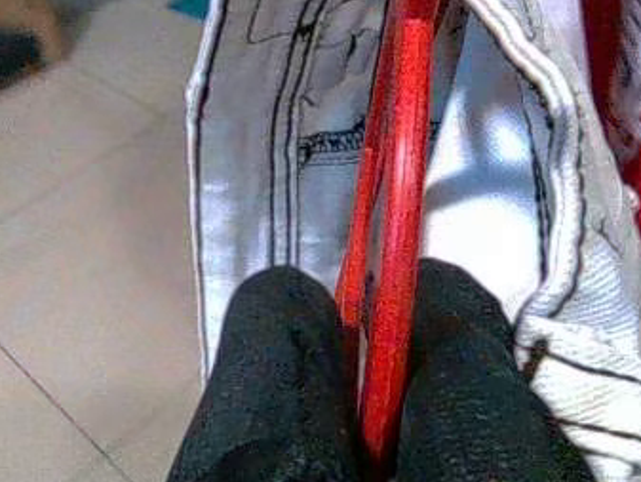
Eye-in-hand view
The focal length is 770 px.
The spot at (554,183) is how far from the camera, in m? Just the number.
0.095

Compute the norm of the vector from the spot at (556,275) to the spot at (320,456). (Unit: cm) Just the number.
4.3

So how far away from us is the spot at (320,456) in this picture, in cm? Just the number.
6.2

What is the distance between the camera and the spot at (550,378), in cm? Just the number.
8.5

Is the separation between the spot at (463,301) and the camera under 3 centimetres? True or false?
False.

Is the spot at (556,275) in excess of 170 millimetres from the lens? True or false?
False.

